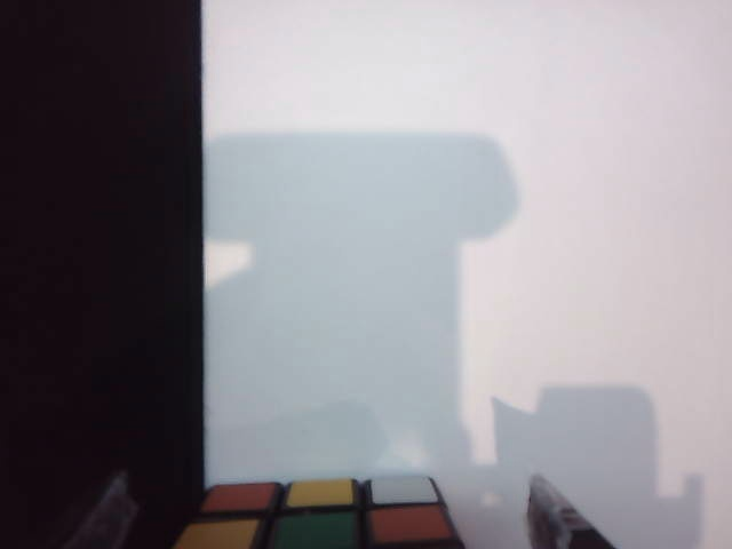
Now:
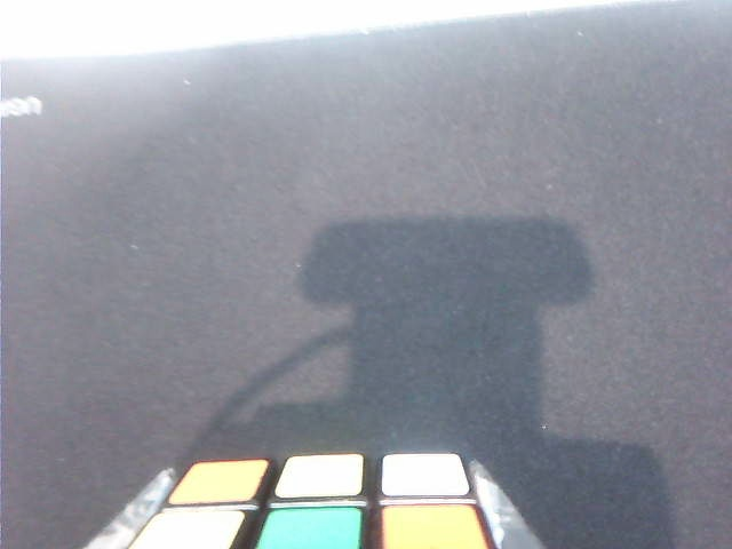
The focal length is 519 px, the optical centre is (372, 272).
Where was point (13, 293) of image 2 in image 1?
out of view
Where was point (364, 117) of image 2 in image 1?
out of view
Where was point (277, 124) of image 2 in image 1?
out of view
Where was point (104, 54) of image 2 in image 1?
out of view
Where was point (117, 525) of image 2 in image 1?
on the gripper
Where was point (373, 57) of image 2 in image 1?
out of view
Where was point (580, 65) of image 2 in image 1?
out of view
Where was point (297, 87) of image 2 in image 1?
out of view
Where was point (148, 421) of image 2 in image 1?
out of view
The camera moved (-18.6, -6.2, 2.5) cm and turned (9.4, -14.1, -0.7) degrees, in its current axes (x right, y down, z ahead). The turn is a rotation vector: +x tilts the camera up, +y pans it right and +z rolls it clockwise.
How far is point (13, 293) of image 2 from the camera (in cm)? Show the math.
Match in image 1: out of view, so can't triangulate
Depth ≈ 17.9 cm
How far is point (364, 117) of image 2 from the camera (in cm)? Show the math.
Match in image 1: out of view, so can't triangulate
Depth ≈ 17.0 cm
